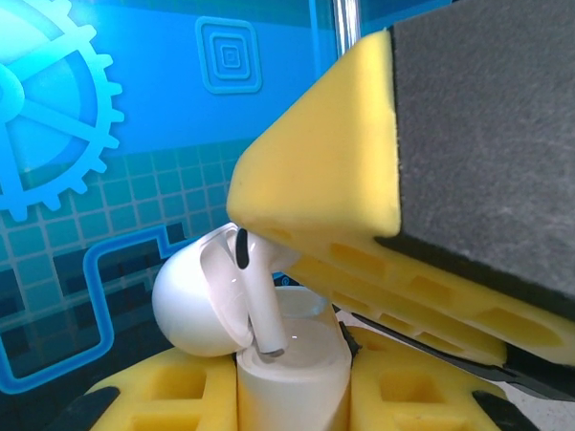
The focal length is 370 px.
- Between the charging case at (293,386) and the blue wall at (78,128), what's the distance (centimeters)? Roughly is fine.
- 50 cm
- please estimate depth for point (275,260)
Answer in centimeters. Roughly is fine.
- 7 cm
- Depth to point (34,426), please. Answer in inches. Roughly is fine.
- 18 in
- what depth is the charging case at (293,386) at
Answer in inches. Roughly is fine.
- 2 in
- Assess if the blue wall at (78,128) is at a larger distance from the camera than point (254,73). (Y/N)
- N
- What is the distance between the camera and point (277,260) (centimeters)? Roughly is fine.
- 7 cm
